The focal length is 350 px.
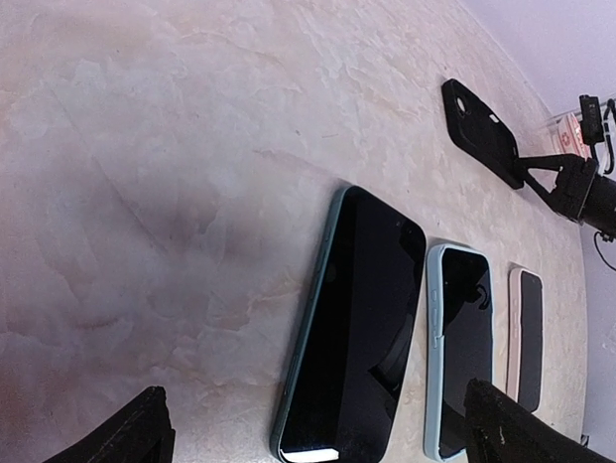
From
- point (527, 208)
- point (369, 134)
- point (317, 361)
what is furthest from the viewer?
point (527, 208)

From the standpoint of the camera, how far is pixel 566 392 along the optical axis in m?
0.392

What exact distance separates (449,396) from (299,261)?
13.9 centimetres

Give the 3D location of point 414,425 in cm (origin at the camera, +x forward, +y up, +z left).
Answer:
(19.3, -12.3, -6.7)

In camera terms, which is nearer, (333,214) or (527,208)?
(333,214)

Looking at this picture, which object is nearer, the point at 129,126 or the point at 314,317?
the point at 129,126

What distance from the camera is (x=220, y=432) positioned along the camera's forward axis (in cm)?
12.8

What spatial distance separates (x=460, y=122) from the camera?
0.953 feet

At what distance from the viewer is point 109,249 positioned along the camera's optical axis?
0.120 metres

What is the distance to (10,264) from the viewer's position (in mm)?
96

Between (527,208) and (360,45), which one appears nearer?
(360,45)

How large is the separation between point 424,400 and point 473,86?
34.3 cm

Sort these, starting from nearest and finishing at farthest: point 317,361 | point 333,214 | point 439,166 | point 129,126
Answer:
point 129,126 < point 317,361 < point 333,214 < point 439,166

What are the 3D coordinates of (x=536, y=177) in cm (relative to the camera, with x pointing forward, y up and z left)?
(42.7, 7.9, -32.8)

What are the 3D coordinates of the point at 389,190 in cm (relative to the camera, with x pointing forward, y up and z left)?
(22.0, 2.6, -5.2)

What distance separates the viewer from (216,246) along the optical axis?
14.7 cm

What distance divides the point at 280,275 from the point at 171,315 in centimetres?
5.4

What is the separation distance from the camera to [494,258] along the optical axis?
291 millimetres

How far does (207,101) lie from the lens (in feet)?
0.517

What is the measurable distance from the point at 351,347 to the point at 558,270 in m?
0.429

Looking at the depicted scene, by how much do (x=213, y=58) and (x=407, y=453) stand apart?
25.7cm

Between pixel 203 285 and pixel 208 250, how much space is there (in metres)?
0.015

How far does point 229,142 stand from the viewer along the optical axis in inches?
6.33
